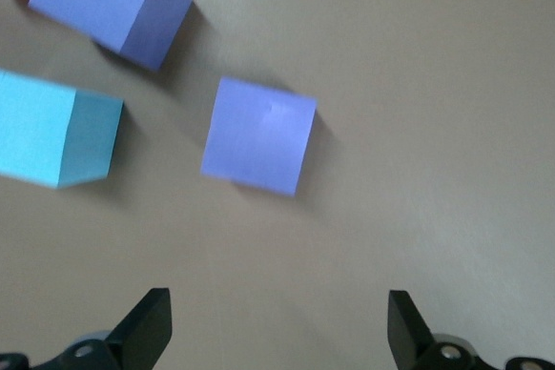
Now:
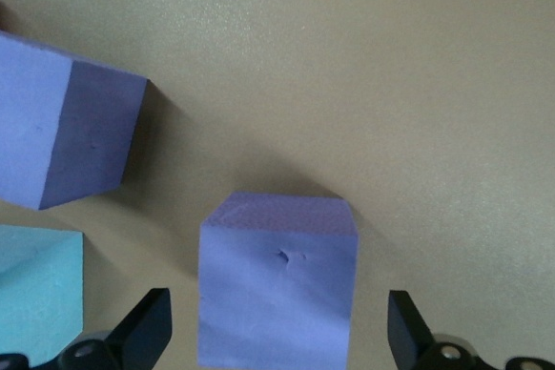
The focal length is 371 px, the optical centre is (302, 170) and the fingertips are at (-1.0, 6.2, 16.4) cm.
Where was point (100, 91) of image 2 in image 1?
out of view
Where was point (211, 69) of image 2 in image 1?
[238, 0]
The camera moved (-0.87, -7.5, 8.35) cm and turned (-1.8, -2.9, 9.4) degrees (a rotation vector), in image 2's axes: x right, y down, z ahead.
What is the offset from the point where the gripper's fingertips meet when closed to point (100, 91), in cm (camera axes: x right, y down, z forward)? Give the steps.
Match in image 1: out of view, so can't triangulate
Estimated depth ≈ 15.2 cm
Right of the camera = (x − centre x) × depth ÷ focal length = (100 − 302) × 15.2 ÷ 371 = -8.3 cm
Down from the camera = (y − centre y) × depth ÷ focal length = (91 − 170) × 15.2 ÷ 371 = -3.2 cm
From the fingertips = (right, down, depth) − fingertips = (-8.3, -3.2, 15.2) − (-1.0, 6.2, 16.4) = (-7.3, -9.4, -1.2) cm
Between the fingers? no
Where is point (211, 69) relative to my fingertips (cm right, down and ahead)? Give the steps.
Match in image 1: (238, 0)
Lens distortion: small
With the camera's turn undone = (238, 0) rotated by (1.8, 2.9, -9.4) degrees = (228, -1)
Parallax in y = -1 − 69 = -70 px
Pixels from centre = -1 − 170 = -171 px
Depth = (focal length × move down − pixels from centre × move ahead) ÷ parallax = (371 × (-7.5) − (-171) × 8.35) ÷ (-70) = (-2782.5 − (-1427.85)) ÷ (-70) = -1354.65 ÷ (-70) = 19.4 cm
Right of the camera = (x − centre x) × depth ÷ focal length = (211 − 302) × 19.4 ÷ 371 = -4.8 cm
Down from the camera = (y − centre y) × depth ÷ focal length = (69 − 170) × 19.4 ÷ 371 = -5.3 cm
From the fingertips = (right, down, depth) − fingertips = (-4.8, -5.3, 19.4) − (-1.0, 6.2, 16.4) = (-3.8, -11.5, 3.0) cm
Between the fingers? no
